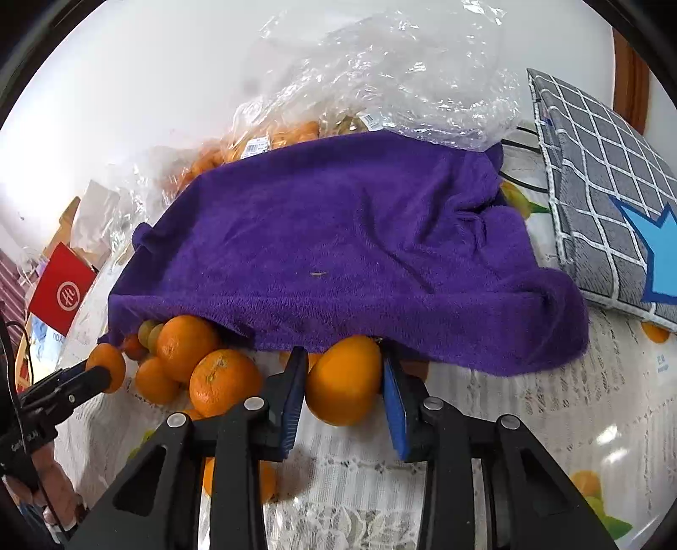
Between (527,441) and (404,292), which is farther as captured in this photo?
(404,292)

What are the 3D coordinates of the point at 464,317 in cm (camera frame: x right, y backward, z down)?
(4.9, -9.7, 1.2)

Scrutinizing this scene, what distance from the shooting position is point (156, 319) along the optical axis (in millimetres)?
161

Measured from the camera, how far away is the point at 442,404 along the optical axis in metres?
0.077

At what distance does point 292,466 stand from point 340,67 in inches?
16.32

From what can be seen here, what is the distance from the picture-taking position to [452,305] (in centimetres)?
9.8

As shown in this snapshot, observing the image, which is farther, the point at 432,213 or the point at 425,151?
the point at 425,151

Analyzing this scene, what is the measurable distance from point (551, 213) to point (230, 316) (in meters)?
0.224

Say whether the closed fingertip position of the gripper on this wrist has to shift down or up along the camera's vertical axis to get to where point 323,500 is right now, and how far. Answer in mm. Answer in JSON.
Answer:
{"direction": "down", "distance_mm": 61}

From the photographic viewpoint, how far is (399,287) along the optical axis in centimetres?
14.6

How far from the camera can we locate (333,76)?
27.1 centimetres

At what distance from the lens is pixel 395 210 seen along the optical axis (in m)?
0.187

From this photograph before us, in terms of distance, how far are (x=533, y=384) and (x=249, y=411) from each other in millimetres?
127

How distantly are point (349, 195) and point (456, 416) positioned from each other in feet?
0.626

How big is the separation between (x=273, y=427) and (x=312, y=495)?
60 millimetres

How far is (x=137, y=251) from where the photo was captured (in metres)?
0.213

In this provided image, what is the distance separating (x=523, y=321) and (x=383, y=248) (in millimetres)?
101

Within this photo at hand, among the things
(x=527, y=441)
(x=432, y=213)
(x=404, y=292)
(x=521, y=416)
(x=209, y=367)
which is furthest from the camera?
(x=432, y=213)

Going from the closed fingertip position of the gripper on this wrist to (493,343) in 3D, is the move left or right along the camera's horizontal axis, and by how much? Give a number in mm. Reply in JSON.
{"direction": "right", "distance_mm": 63}

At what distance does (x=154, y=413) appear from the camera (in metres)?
0.136

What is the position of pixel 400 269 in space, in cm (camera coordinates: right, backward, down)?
(3.4, -15.3, -1.1)

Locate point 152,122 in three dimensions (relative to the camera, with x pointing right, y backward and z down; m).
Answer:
(-0.412, -0.361, -0.360)

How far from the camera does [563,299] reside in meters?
0.084

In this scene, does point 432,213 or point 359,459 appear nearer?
point 359,459

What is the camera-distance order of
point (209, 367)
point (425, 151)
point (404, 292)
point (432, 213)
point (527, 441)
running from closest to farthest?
point (527, 441) → point (209, 367) → point (404, 292) → point (432, 213) → point (425, 151)

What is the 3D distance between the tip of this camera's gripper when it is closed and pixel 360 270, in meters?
0.059

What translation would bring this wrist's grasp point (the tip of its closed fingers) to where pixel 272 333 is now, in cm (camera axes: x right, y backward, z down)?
(-3.9, -0.5, -1.2)
